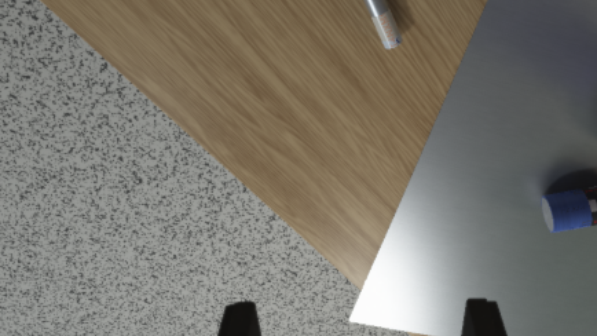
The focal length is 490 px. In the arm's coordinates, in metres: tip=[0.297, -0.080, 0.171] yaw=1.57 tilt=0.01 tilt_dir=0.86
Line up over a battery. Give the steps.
Battery: pixel (380, 11)
Spot straight below the gripper: (352, 28)
Offset right in the image ≈ 0.019 m
Offset up in the image ≈ 0.016 m
Image right, in the arm's axes = (cos(yaw), sin(yaw)) = (cos(1.57), sin(1.57)) = (0.001, 1.000)
Image up, in the arm's axes = (-sin(yaw), cos(yaw)) = (-1.000, 0.001)
Move = offset right * image right + offset up * image up = 0.019 * (0.001, 1.000) + 0.016 * (-1.000, 0.001) = (-0.016, 0.019) m
Goal = tip + move = (0.297, -0.080) + (-0.016, 0.019) = (0.281, -0.061) m
Length of the move = sqrt((-0.016)^2 + 0.019^2) = 0.025 m
Lined up before moving (within 0.02 m)? 0.025 >= 0.02, so no
